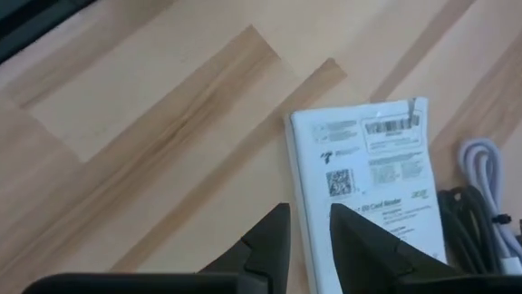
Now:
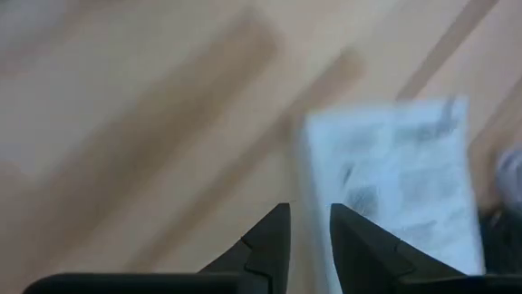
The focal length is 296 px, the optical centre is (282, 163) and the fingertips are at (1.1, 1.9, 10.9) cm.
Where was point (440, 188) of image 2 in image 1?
[404, 172]
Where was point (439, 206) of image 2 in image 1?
[403, 186]
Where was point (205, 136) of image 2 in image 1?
[211, 131]
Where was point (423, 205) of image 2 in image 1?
[391, 186]
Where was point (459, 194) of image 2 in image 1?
[421, 177]
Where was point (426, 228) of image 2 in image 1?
[393, 205]
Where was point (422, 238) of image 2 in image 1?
[388, 212]
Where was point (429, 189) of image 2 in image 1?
[394, 172]
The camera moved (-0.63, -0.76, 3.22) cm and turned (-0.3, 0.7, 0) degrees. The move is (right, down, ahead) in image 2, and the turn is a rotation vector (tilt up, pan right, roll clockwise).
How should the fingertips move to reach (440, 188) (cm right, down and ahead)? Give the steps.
In image 1: (404, 172)
Lens distortion: small
Without the rotation = (404, 172) rotated by (0.3, -0.7, 0) degrees = (400, 170)
Shift in x = 400 − 440 = -40 px
Pixels from centre = 400 − 282 = 118 px
Depth = (focal length × move right − pixels from centre × move ahead) / shift = (296 × (-0.63) − 118 × 3.22) / (-40) = (-186.48 − 379.96) / (-40) = -566.44 / (-40) = 14.2 cm
Right of the camera = (x − centre x) × depth / focal length = (440 − 282) × 14.2 / 296 = 7.6 cm
Down from the camera = (y − centre y) × depth / focal length = (188 − 163) × 14.2 / 296 = 1.2 cm
From the fingertips = (right, down, depth) − fingertips = (7.6, 1.2, 14.2) − (1.1, 1.9, 10.9) = (6.5, -0.7, 3.3) cm
Between the fingers? no
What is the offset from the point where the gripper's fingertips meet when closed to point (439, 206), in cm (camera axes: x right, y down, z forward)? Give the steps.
In image 1: (403, 186)
Lens distortion: small
Without the rotation = (403, 186) rotated by (0.3, -0.7, 0) degrees = (399, 184)
Shift in x = 399 − 439 = -40 px
Pixels from centre = 399 − 282 = 117 px
Depth = (focal length × move right − pixels from centre × move ahead) / shift = (296 × (-0.63) − 117 × 3.22) / (-40) = (-186.48 − 376.74) / (-40) = -563.22 / (-40) = 14.1 cm
Right of the camera = (x − centre x) × depth / focal length = (439 − 282) × 14.1 / 296 = 7.5 cm
Down from the camera = (y − centre y) × depth / focal length = (206 − 163) × 14.1 / 296 = 2.0 cm
From the fingertips = (right, down, depth) − fingertips = (7.5, 2.0, 14.1) − (1.1, 1.9, 10.9) = (6.4, 0.1, 3.2) cm
Between the fingers? no
